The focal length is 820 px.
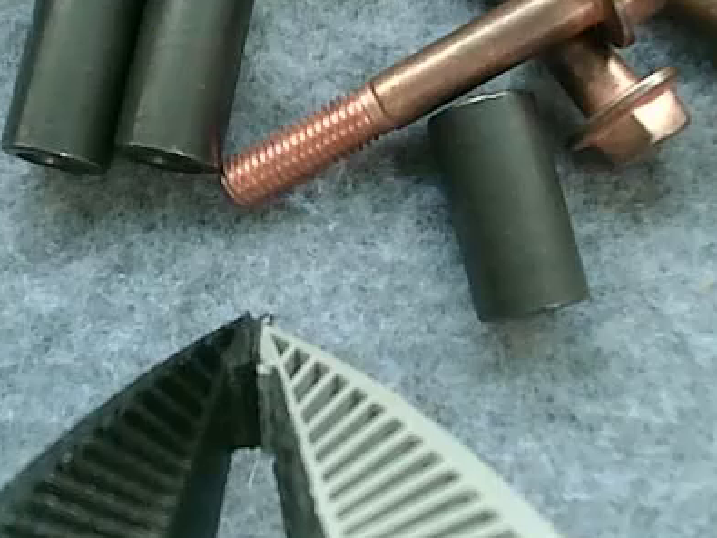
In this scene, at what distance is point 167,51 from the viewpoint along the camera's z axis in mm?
128

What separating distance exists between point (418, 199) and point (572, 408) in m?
0.04

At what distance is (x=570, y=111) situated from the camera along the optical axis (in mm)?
143

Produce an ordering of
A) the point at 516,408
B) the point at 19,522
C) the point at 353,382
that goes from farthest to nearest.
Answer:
the point at 516,408, the point at 353,382, the point at 19,522

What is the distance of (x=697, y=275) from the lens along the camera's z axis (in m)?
0.14

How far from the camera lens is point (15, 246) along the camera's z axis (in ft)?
0.46

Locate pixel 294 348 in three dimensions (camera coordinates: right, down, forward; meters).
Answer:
(-0.009, 0.011, 0.116)

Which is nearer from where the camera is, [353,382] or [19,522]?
[19,522]

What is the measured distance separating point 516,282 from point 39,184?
0.08 m

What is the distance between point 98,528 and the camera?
8.3cm

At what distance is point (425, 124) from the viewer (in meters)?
0.14

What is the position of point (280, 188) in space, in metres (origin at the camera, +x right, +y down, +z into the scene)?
(-0.013, -0.014, 0.136)

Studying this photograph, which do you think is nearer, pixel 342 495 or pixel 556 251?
pixel 342 495

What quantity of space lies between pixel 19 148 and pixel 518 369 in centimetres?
8.9

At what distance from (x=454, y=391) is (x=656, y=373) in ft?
0.11

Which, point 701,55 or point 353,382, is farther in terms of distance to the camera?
point 701,55

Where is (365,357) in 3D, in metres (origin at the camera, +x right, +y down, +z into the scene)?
(0.001, 0.015, 0.140)

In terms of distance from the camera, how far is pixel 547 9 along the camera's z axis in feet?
0.41

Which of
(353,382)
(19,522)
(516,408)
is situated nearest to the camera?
(19,522)

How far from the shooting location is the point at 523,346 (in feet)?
0.46

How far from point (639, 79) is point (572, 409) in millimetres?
55

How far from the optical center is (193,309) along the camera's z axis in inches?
5.53

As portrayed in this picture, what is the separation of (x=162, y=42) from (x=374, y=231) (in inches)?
1.86
